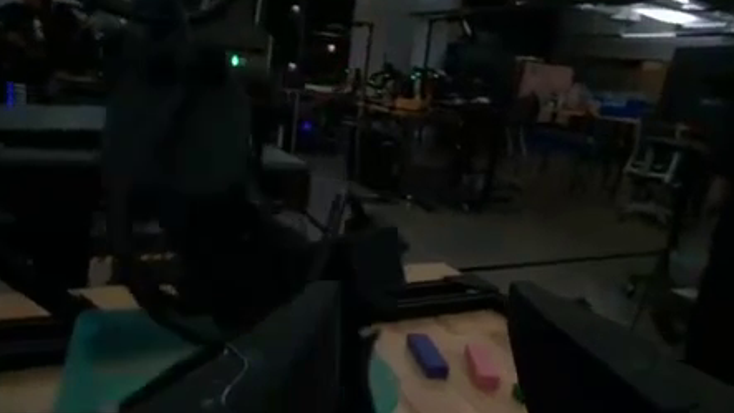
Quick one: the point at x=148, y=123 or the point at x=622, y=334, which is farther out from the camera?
It would be the point at x=148, y=123.

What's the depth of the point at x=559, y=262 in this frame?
Depth: 3.66 metres.

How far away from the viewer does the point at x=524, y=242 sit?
About 3.99 metres from the camera.

